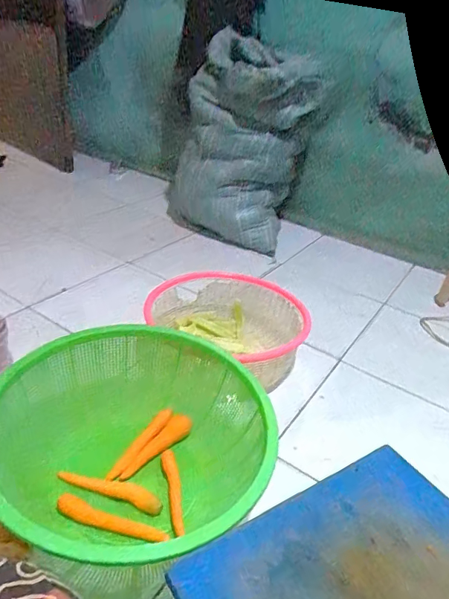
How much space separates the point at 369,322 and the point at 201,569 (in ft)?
2.50

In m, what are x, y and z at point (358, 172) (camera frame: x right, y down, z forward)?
(0.385, -0.364, 1.280)

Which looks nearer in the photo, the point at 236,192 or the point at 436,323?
the point at 436,323

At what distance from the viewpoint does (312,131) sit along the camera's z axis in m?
1.20

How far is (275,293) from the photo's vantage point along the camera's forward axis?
0.94 metres

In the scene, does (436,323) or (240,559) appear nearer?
(240,559)

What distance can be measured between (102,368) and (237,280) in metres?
0.38

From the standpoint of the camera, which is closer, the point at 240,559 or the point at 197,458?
the point at 240,559

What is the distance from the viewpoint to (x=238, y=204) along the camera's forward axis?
1287 mm

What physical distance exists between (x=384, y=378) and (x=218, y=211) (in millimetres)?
670

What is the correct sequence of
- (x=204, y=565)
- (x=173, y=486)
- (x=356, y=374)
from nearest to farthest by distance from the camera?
(x=204, y=565), (x=173, y=486), (x=356, y=374)

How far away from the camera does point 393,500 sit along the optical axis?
0.51 meters

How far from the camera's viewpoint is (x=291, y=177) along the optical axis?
50.79 inches

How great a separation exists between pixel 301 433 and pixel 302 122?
31.45 inches

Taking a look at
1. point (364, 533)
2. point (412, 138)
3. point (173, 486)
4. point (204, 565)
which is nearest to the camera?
point (204, 565)

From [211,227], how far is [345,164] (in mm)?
422

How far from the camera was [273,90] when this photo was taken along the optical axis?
1.07 meters

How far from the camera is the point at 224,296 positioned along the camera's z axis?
992 millimetres

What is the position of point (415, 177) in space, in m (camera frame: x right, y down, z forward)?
(0.536, -0.344, 1.255)

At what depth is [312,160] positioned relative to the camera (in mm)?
1262

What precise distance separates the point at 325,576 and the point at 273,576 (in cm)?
5.1

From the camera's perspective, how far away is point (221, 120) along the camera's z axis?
116.3cm

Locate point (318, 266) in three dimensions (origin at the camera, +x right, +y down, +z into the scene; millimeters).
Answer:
(267, -94, 1266)
